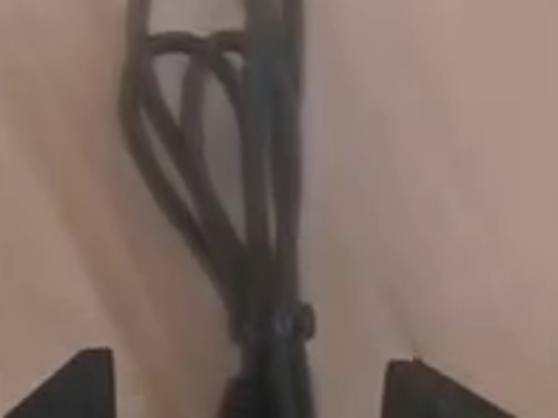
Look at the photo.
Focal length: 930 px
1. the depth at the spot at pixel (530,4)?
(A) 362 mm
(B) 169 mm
B
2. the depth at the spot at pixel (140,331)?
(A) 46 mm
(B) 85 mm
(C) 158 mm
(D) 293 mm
C
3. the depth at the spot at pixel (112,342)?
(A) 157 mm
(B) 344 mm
A
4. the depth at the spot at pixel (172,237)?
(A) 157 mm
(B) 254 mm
A
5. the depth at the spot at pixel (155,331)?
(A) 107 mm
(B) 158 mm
B
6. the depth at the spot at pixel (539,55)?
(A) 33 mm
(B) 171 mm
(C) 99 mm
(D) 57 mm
B
